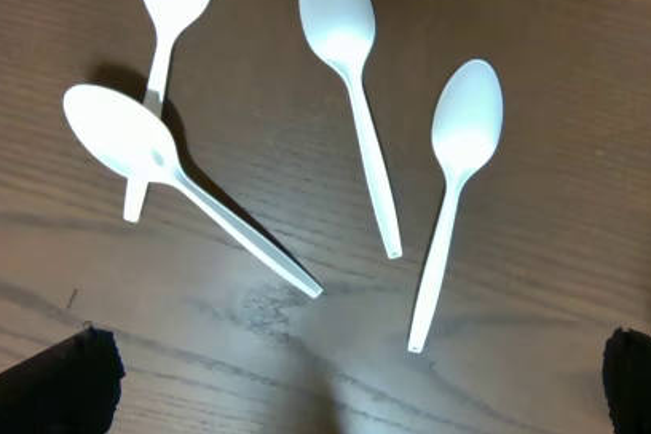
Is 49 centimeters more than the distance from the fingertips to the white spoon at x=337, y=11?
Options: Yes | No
Yes
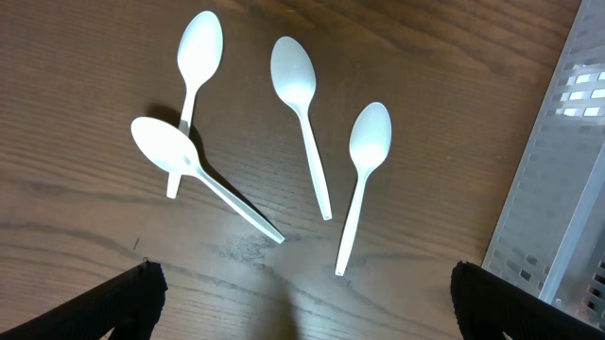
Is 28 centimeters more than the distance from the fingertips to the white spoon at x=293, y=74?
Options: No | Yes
Yes
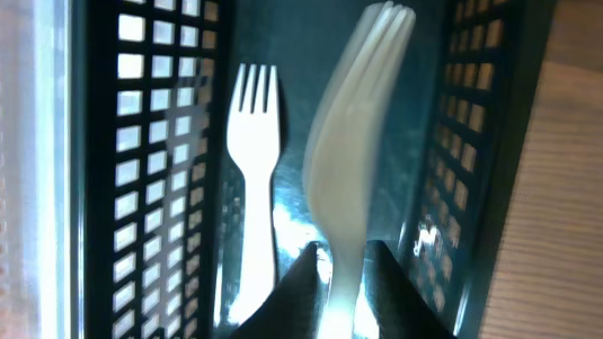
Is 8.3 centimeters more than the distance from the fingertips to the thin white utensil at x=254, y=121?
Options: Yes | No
No
